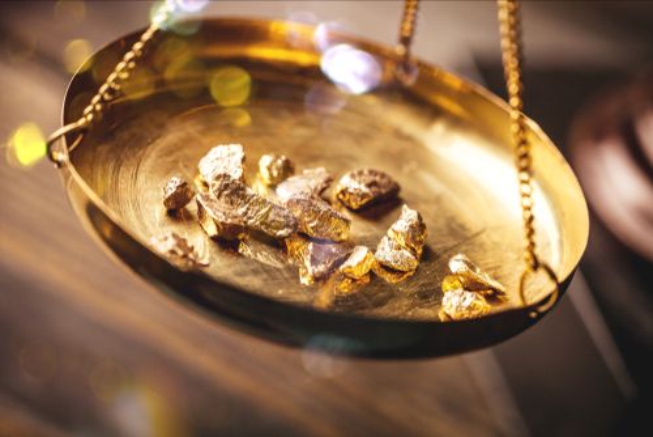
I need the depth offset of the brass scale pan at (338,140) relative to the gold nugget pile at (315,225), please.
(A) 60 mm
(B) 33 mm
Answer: B
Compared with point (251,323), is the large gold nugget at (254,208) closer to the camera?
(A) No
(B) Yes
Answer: A
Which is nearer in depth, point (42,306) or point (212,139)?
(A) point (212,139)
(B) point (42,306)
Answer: A
